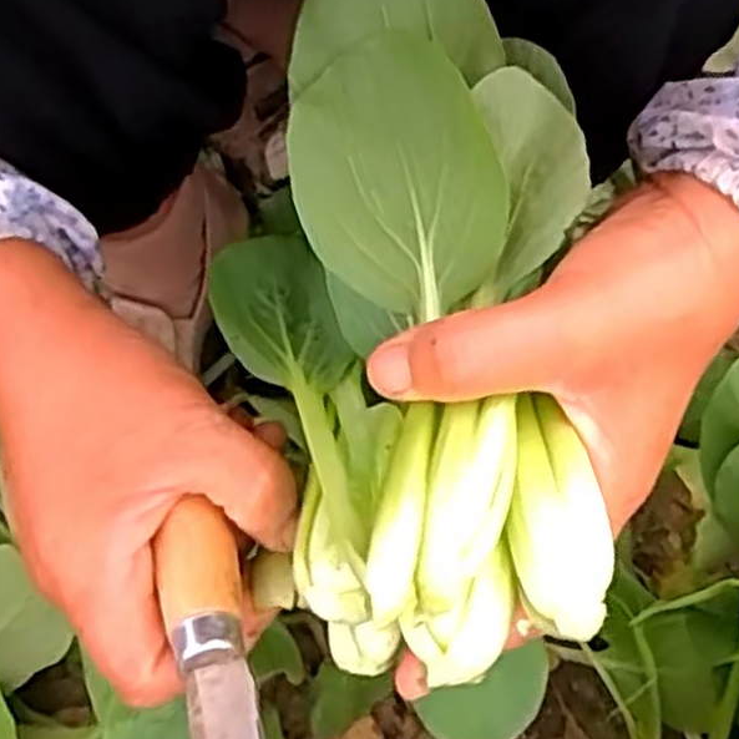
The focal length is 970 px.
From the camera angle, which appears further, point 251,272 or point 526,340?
point 251,272

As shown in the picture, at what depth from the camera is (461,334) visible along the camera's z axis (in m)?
0.228

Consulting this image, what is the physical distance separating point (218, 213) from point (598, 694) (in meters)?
0.313

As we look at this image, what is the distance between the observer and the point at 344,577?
0.801 ft

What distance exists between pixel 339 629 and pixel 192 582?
41mm

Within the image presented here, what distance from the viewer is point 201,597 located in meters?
0.263

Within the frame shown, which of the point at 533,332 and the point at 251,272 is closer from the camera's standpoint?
the point at 533,332

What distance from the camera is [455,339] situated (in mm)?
228

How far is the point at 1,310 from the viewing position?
288 millimetres

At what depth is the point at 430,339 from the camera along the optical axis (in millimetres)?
230

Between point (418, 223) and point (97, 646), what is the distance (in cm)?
14.1

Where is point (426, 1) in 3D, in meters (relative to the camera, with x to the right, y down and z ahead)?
(0.016, -0.103, 0.269)

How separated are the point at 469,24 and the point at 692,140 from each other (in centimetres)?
7.0

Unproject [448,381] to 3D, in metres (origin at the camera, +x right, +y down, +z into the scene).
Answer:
(0.019, 0.003, 0.231)

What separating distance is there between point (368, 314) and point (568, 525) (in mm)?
77

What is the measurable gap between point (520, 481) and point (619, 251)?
63 mm

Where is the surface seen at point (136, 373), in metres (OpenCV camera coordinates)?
(-0.066, 0.001, 0.278)

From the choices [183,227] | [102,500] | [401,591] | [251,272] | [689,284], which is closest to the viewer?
[401,591]

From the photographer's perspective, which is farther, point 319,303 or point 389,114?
point 319,303

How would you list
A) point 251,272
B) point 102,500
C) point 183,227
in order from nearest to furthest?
1. point 102,500
2. point 251,272
3. point 183,227

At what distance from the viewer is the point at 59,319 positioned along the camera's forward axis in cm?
28.4

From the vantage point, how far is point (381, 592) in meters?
0.215

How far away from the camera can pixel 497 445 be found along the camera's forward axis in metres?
0.234
